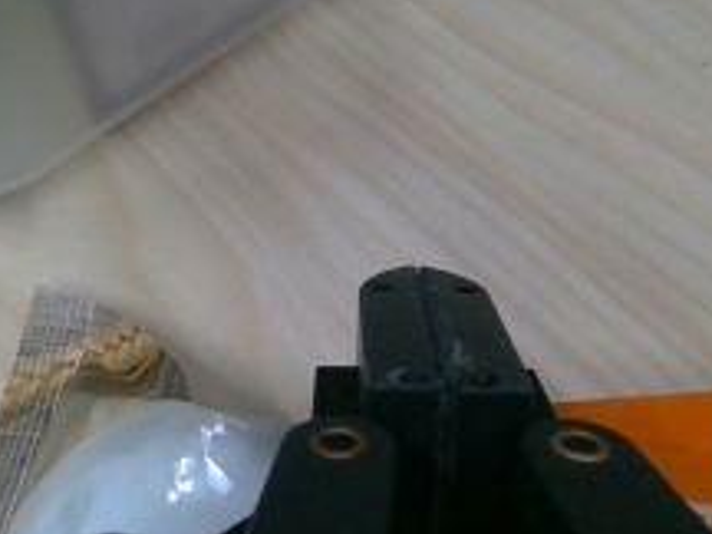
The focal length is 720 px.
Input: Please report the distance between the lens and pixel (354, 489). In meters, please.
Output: About 0.064 m.
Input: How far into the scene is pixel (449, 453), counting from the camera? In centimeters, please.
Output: Its depth is about 7.6 cm.
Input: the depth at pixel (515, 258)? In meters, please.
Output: Roughly 0.152 m from the viewpoint.
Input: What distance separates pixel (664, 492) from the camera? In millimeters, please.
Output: Around 63 mm.
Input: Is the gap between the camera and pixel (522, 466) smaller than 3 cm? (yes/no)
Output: no
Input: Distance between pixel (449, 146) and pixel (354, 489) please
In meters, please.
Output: It comes to 0.112 m.
